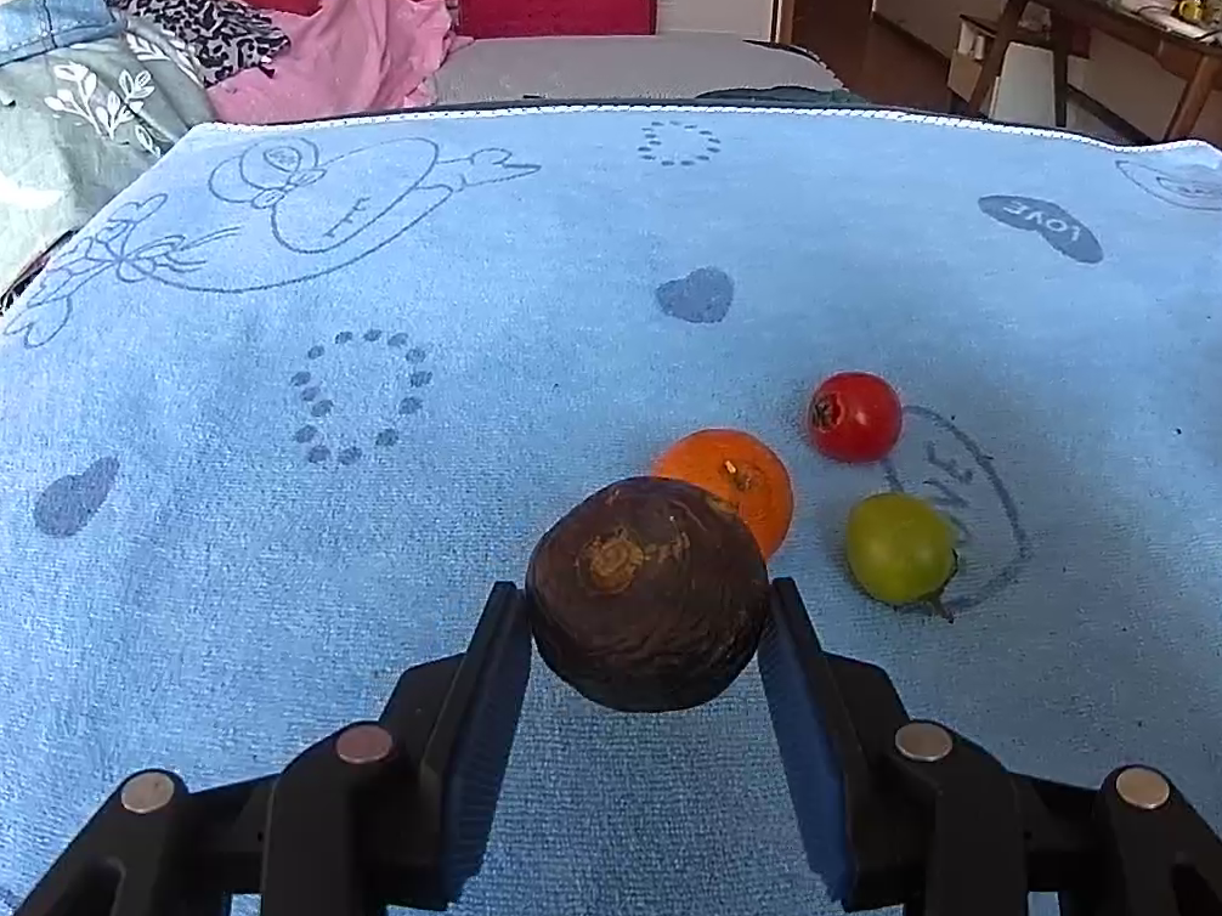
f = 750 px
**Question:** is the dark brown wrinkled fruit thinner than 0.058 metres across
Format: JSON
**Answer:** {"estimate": true}

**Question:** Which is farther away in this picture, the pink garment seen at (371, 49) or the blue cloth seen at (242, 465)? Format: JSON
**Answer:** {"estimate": "pink garment"}

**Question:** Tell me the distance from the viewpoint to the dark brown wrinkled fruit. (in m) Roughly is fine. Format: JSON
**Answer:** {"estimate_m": 0.11}

